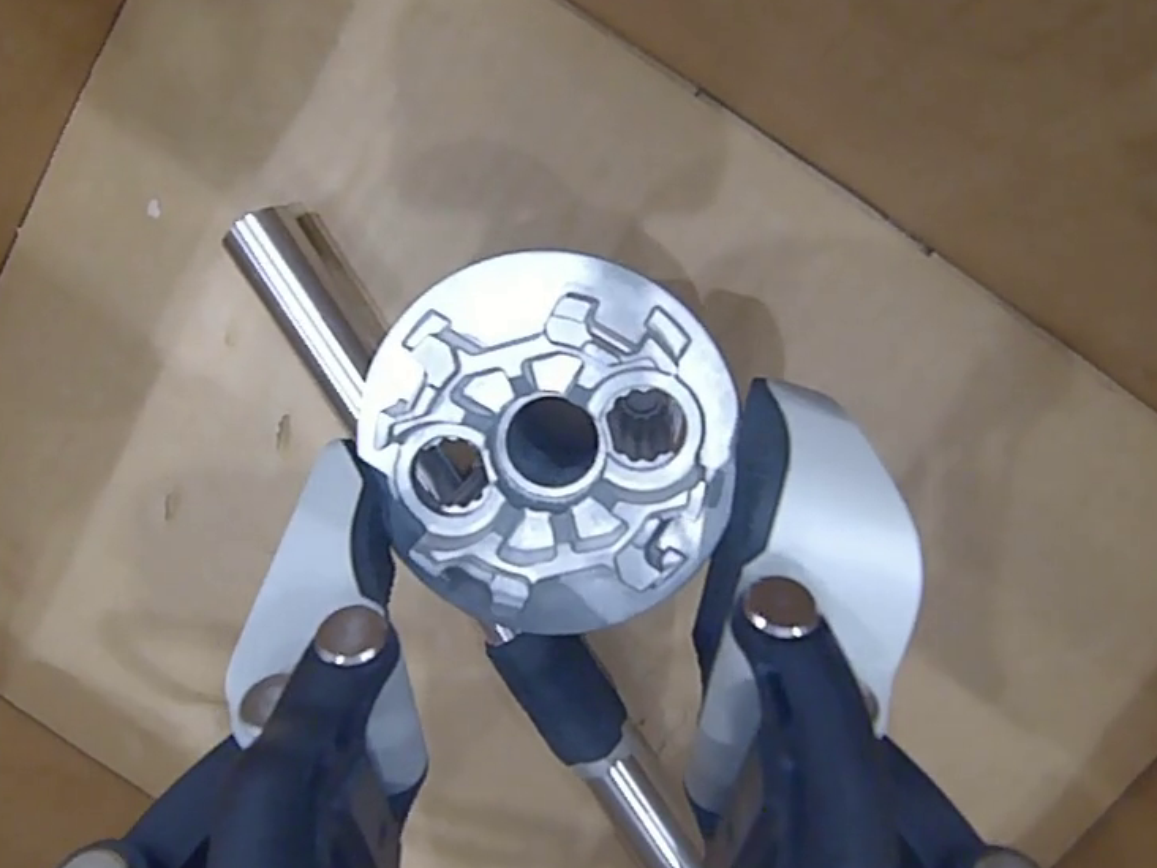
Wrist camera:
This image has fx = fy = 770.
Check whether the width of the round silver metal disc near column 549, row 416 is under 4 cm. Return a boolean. False
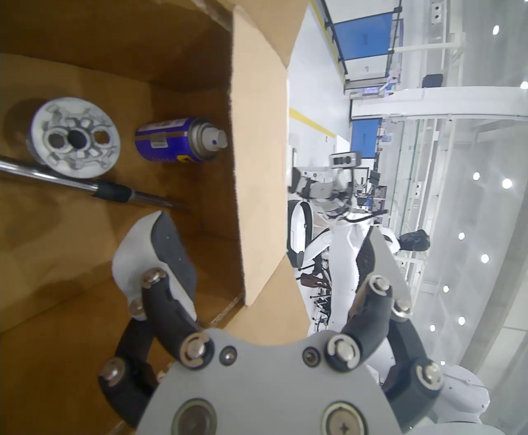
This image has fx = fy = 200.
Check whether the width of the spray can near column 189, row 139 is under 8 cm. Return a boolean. True
